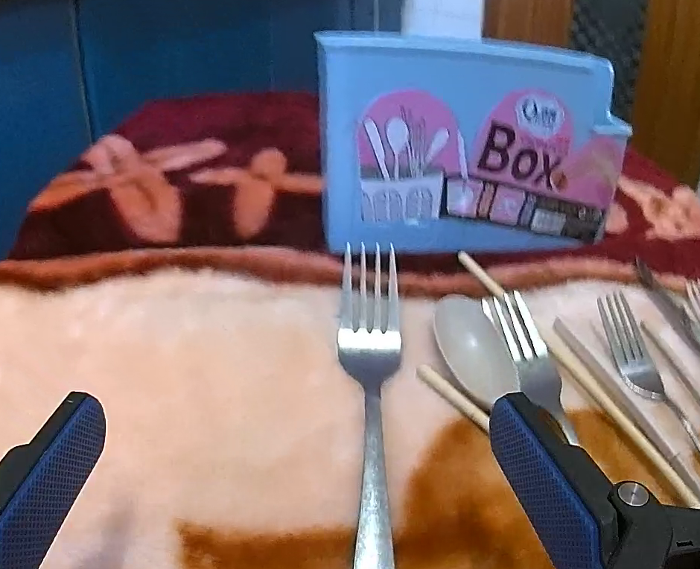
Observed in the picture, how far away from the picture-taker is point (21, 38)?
0.432 m

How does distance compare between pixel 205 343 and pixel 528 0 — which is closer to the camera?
pixel 205 343

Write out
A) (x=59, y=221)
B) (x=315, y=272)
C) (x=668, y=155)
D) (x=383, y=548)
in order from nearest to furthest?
(x=383, y=548)
(x=315, y=272)
(x=59, y=221)
(x=668, y=155)

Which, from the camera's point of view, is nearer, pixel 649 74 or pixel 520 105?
pixel 520 105

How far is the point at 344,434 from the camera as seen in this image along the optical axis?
6.03 inches

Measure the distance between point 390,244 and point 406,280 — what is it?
31mm

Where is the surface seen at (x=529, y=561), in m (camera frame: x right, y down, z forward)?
(0.057, 0.085, 0.116)

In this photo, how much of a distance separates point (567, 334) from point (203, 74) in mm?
797

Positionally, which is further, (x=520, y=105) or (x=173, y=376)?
(x=520, y=105)

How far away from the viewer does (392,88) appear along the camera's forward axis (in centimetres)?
19.9

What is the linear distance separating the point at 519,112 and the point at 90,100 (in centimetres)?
63.5

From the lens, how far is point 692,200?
34.5cm

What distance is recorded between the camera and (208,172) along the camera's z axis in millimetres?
311

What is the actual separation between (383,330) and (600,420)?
0.326ft

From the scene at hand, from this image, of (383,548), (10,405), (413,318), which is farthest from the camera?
(413,318)

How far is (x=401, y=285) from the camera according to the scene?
218 millimetres

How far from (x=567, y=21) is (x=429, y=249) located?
1.340 m

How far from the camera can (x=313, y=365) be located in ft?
0.578

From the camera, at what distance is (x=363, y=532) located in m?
0.124

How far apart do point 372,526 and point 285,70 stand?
103.9cm

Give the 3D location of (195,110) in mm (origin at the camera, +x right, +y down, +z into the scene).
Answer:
(-157, -180, 432)

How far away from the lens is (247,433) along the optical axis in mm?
150

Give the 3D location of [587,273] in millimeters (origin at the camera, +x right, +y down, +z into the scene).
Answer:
(134, -5, 235)
